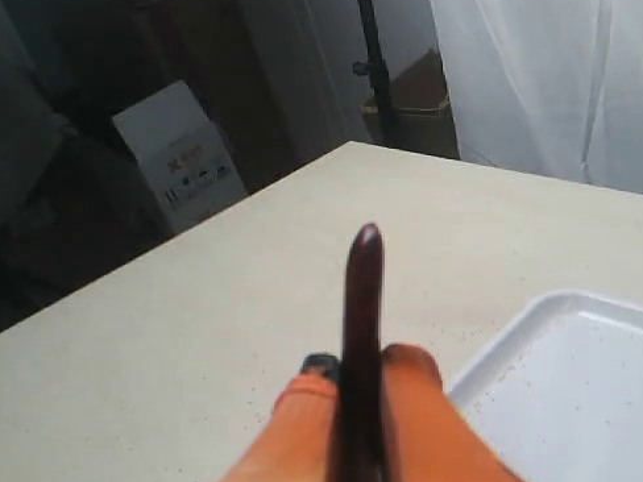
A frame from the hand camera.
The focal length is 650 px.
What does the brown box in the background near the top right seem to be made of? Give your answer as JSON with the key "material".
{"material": "cardboard"}
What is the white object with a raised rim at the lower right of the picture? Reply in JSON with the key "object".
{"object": "tray"}
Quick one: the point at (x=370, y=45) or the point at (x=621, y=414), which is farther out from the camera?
The point at (x=370, y=45).
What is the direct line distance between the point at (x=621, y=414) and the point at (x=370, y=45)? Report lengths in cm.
64.3 cm.
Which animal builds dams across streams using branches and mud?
Beavers build dams across streams using branches and mud.
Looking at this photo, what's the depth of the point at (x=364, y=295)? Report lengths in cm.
10.7 cm.
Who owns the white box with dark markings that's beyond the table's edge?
I can't tell from the photo who owns it.
